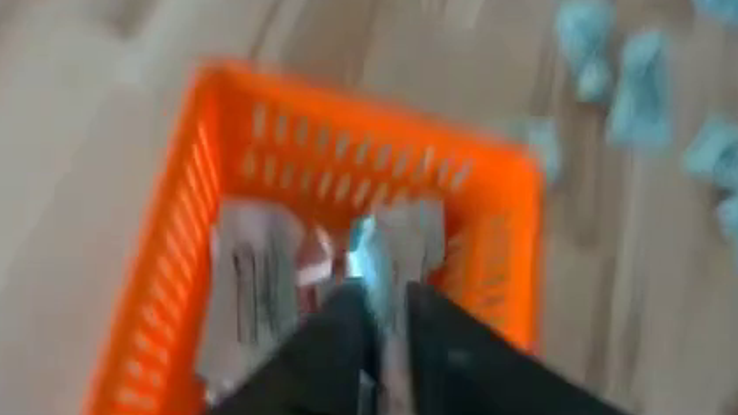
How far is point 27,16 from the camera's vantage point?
0.701ft

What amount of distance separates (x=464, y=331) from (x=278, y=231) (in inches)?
4.84

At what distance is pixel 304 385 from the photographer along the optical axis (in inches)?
2.56

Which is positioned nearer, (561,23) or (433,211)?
(433,211)

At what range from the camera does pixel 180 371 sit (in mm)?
183

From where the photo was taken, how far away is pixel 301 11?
0.824 ft

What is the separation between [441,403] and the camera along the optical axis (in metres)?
0.081

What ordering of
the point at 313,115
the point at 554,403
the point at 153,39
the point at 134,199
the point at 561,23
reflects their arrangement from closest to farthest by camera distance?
the point at 554,403 → the point at 313,115 → the point at 134,199 → the point at 153,39 → the point at 561,23

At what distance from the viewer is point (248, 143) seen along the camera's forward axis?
0.192m

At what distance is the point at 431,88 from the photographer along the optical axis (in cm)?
25.6

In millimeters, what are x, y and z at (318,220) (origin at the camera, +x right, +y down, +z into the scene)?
(-20, 5, 219)

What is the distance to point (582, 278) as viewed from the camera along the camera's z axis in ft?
0.799

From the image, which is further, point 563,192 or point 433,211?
point 563,192

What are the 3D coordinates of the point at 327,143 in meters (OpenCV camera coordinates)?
(-0.014, -0.021, 0.189)

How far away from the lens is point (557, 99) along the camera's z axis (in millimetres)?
274

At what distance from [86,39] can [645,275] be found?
9.93 inches

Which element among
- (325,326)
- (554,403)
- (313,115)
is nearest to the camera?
(554,403)

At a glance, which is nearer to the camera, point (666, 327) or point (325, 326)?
point (325, 326)

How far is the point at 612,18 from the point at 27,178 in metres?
0.285

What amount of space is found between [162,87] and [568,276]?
0.598 feet

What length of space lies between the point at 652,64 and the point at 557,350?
0.163 m

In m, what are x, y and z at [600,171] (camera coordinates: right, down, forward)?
(0.105, -0.016, 0.266)

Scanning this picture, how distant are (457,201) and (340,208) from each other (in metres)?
0.044
